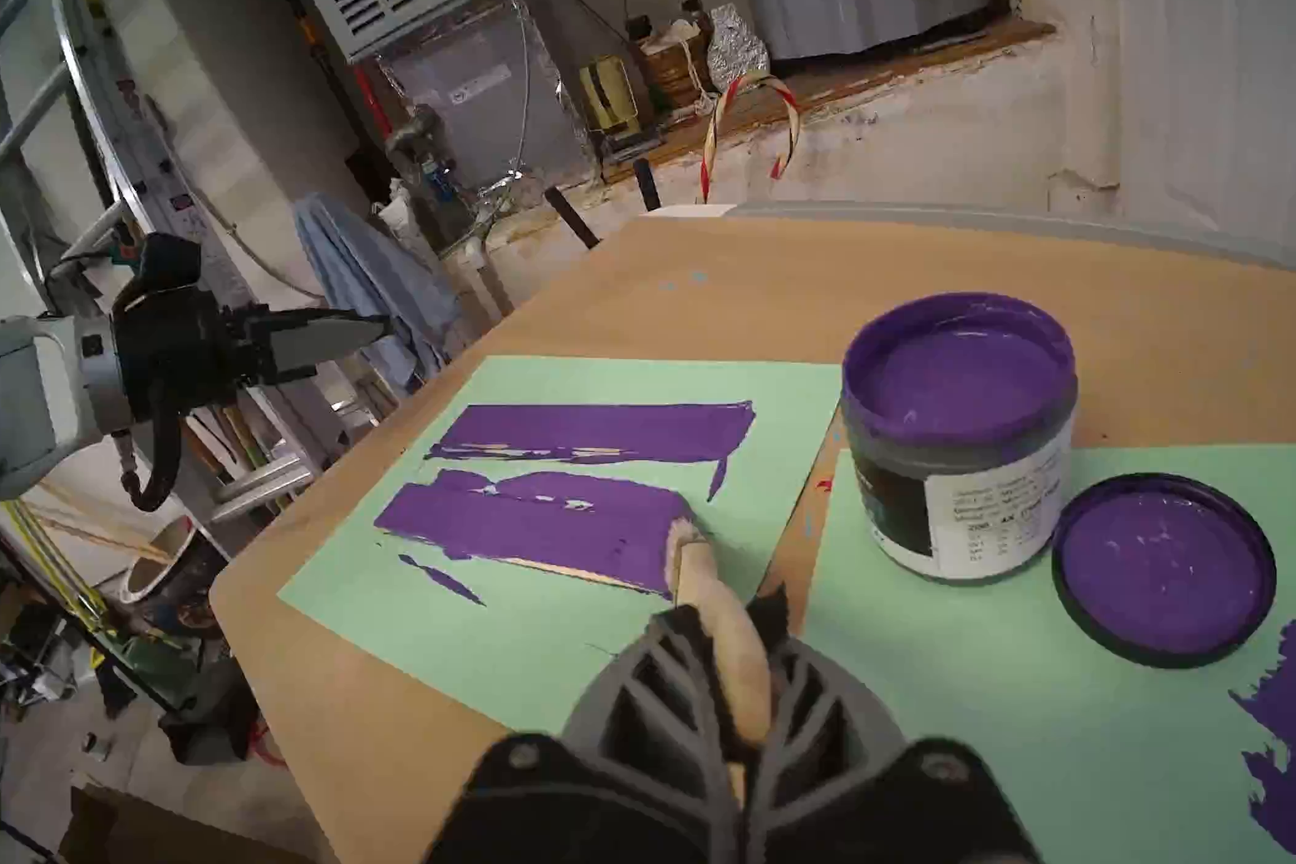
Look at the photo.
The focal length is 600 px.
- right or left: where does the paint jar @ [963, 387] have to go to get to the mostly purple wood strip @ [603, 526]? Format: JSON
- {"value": "left"}
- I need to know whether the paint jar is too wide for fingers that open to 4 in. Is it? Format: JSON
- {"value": false}
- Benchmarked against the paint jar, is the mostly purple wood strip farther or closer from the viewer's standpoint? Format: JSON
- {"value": "farther"}
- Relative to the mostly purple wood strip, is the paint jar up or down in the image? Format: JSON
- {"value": "up"}
